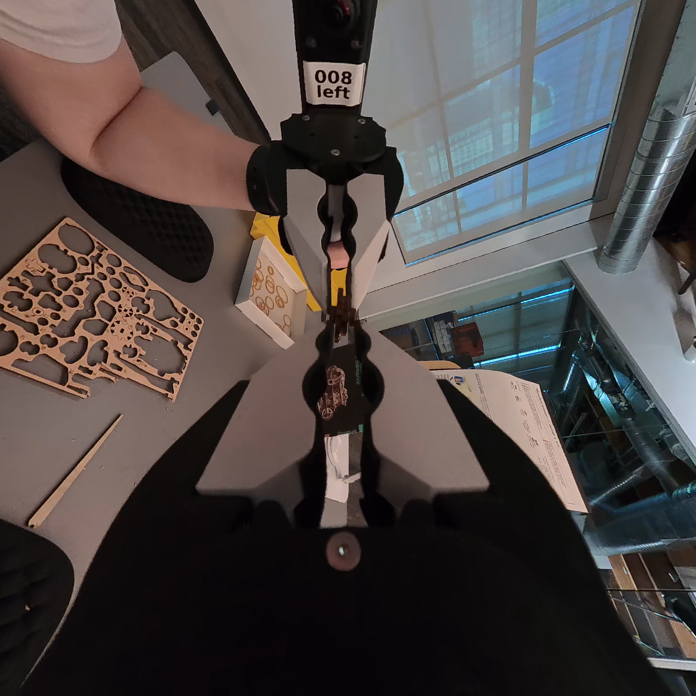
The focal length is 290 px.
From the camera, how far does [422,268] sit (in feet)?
12.124

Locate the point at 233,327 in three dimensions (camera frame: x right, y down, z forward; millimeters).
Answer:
(-193, -34, 493)

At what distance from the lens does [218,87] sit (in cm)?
200.7

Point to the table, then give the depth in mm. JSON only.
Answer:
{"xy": [45, 425], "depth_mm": 249}

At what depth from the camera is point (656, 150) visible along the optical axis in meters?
2.029

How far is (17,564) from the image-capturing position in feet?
0.671

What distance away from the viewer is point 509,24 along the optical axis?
6.792 ft

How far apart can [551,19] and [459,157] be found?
94.5 centimetres

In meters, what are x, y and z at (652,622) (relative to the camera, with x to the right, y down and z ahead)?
(3.641, 3.286, 3.490)

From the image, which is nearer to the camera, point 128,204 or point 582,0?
point 128,204

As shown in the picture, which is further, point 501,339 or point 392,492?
point 501,339

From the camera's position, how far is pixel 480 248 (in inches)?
135.58

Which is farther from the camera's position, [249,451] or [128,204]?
[128,204]

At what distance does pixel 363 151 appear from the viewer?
19.6cm

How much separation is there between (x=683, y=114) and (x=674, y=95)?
0.458 ft

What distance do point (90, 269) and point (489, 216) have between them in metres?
3.722

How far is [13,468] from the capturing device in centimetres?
22.6

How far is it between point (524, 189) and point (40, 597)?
12.804 ft
